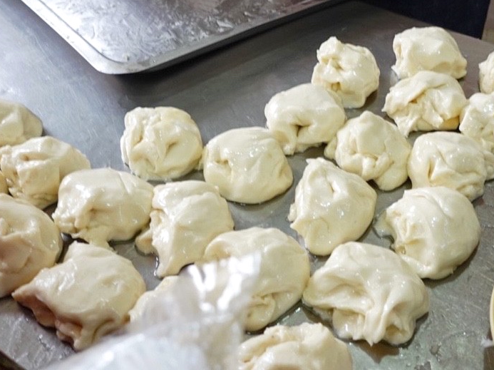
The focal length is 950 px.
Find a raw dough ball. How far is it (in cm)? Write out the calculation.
Pixel: (83, 294)
Opposite edges: (21, 304), (142, 279)
Size in pixels = sqrt((142 - 21)**2 + (304 - 279)**2) = 124 px
True size ~ 9.5 cm
Distance = focal length * true size / size in pixels = 950 * 9.5 / 124 = 72.8 cm
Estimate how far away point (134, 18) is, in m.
0.991
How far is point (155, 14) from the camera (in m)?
0.995
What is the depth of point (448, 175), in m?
0.800
